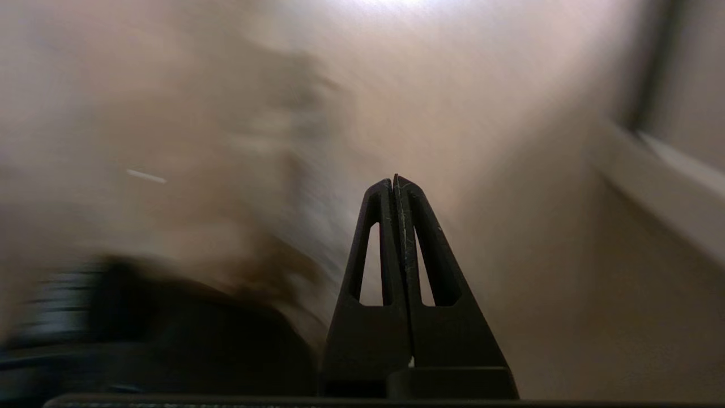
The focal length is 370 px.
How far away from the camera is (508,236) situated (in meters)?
0.572

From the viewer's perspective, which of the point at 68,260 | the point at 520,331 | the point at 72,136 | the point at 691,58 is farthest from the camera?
the point at 520,331

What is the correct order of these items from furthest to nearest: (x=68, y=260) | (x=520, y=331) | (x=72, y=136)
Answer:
(x=520, y=331)
(x=68, y=260)
(x=72, y=136)

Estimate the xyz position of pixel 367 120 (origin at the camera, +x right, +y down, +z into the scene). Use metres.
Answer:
(0.006, -0.096, 0.441)

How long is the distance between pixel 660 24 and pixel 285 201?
1.547 ft

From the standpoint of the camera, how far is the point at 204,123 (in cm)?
41.8

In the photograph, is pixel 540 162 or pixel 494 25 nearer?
pixel 494 25

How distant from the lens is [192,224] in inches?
19.12

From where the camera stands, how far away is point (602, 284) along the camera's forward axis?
2.151 ft

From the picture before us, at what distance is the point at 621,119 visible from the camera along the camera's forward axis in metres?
0.454

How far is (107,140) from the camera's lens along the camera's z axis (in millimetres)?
415

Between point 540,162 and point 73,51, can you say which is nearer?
point 73,51

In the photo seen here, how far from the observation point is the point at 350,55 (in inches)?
15.71

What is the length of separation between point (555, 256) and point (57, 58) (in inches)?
28.17

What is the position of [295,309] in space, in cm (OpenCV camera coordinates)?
(-10.9, 17.8, 59.6)

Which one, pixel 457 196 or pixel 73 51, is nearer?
pixel 73 51

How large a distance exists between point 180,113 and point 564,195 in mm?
531

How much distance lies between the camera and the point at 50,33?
0.354 meters

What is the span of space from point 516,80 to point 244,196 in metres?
0.368

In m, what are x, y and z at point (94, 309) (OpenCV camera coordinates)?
(-0.313, 0.127, 0.423)

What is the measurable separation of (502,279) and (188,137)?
1.714 ft

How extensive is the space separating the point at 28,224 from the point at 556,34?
0.683 meters

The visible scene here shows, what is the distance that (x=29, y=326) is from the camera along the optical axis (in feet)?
1.283
